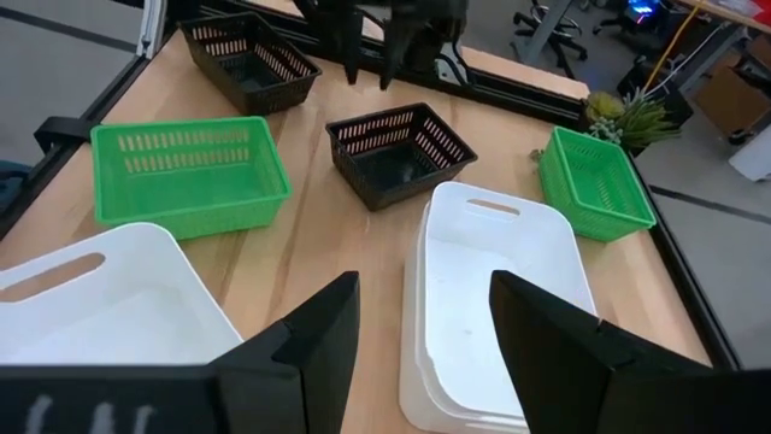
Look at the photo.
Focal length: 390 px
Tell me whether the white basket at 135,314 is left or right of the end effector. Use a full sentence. To bring the tool in line with the white basket at 135,314, nudge it left.
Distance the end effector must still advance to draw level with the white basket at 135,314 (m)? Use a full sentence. Moving straight along its axis, the tool tip reaches the level of the white basket at 135,314 after 0.165 m.
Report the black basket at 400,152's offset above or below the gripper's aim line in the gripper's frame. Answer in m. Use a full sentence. For the arm to point straight at the black basket at 400,152, its up/down shift in gripper coordinates is 0.041 m down.
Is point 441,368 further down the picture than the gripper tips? Yes.
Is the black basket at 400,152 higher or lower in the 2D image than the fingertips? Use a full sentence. The black basket at 400,152 is higher in the 2D image.
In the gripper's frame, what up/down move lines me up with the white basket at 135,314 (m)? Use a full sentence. In the tool frame, the vertical correction needed to align with the white basket at 135,314 is 0.122 m down.
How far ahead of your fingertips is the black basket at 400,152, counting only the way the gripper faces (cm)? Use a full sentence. The approach-axis offset between the TCP and the black basket at 400,152 is 41.3 cm.
